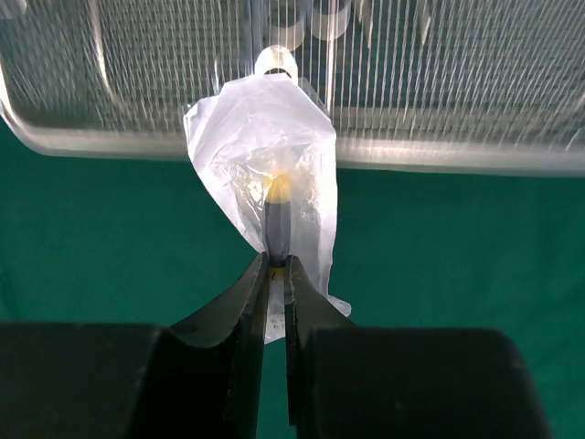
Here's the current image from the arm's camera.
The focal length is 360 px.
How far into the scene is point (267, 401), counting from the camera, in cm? Around 30.2 centimetres.
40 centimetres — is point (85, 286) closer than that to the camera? Yes.
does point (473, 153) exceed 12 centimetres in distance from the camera Yes.
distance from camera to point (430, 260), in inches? Around 9.9 inches.
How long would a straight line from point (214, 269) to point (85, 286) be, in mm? Around 110 millimetres.
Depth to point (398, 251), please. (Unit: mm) Around 251 millimetres.
